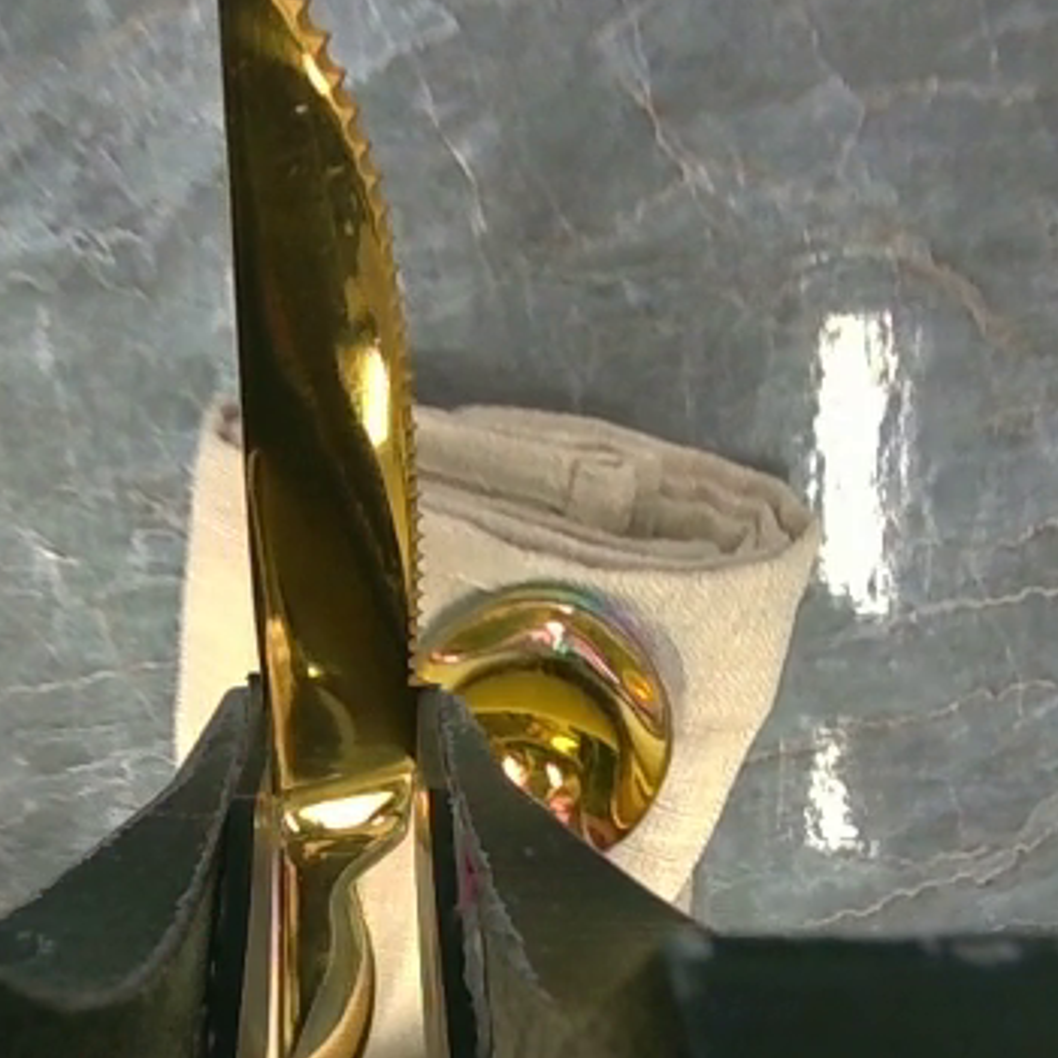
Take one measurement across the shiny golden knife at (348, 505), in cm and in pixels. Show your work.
Physical size: about 1.7 cm
Opposite edges: (250, 511), (416, 502)
Size in pixels = sqrt((416 - 250)^2 + (511 - 502)^2) = 166 px
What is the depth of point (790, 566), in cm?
16.9
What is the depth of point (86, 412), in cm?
20.8
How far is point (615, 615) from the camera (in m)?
0.166
